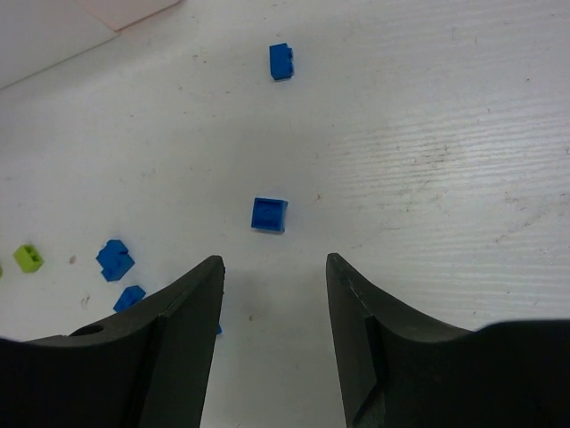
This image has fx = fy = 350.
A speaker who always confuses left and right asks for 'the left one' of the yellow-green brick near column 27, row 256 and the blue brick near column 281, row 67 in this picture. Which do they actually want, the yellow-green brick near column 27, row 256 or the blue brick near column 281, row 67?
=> the blue brick
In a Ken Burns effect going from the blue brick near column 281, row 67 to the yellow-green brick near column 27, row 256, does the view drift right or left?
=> left
